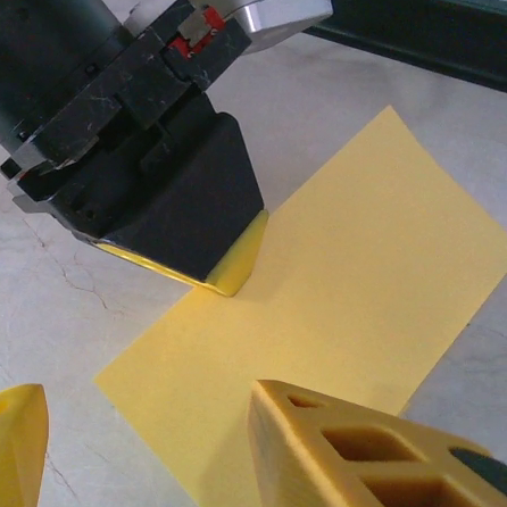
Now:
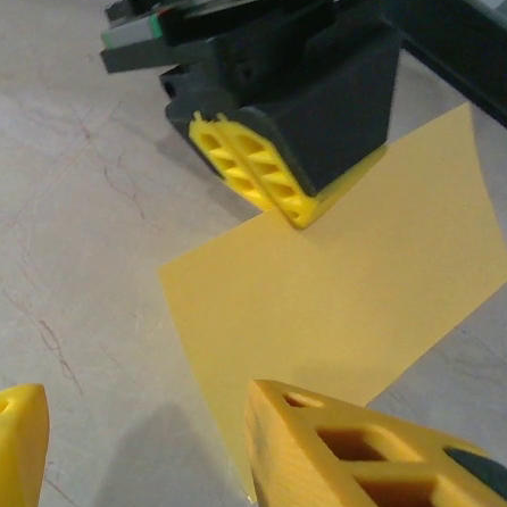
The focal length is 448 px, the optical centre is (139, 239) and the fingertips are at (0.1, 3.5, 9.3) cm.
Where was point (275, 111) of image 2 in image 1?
[127, 234]
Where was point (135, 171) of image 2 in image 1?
[91, 263]
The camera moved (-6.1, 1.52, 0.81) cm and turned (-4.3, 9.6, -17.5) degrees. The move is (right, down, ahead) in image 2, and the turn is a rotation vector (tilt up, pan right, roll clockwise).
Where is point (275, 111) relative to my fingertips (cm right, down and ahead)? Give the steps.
Same point in image 1: (127, 234)
Lens distortion: small
Corrected for the turn = (127, 234) rotated by (4.3, -9.6, 17.5) degrees = (59, 185)
Parallax in x = 59 - 275 = -216 px
Pixels from centre = 59 - 139 = -80 px
Depth = (focal length * move right - pixels from centre * move ahead) / parallax = (448 * (-6.1) - (-80) * 0.81) / (-216) = (-2732.8 - (-64.8)) / (-216) = -2668 / (-216) = 12.4 cm
Right of the camera = (x - centre x) * depth / focal length = (275 - 139) * 12.4 / 448 = 3.8 cm
Down from the camera = (y - centre y) * depth / focal length = (111 - 239) * 12.4 / 448 = -3.5 cm
From the fingertips = (right, down, depth) - fingertips = (3.8, -3.5, 12.4) - (0.1, 3.5, 9.3) = (3.7, -7.0, 3.1) cm
If I closed now, would that point be between the fingertips? no
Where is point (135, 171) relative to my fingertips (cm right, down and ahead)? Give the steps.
Same point in image 1: (91, 263)
Lens distortion: small
Corrected for the turn = (91, 263) rotated by (4.3, -9.6, 17.5) degrees = (14, 202)
Parallax in x = 14 - 135 = -121 px
Pixels from centre = 14 - 139 = -125 px
Depth = (focal length * move right - pixels from centre * move ahead) / parallax = (448 * (-6.1) - (-125) * 0.81) / (-121) = (-2732.8 - (-101.25)) / (-121) = -2631.55 / (-121) = 21.7 cm
Right of the camera = (x - centre x) * depth / focal length = (135 - 139) * 21.7 / 448 = -0.2 cm
Down from the camera = (y - centre y) * depth / focal length = (171 - 239) * 21.7 / 448 = -3.3 cm
From the fingertips = (right, down, depth) - fingertips = (-0.2, -3.3, 21.7) - (0.1, 3.5, 9.3) = (-0.3, -6.8, 12.4) cm
If I closed now, would that point be between the fingertips? no
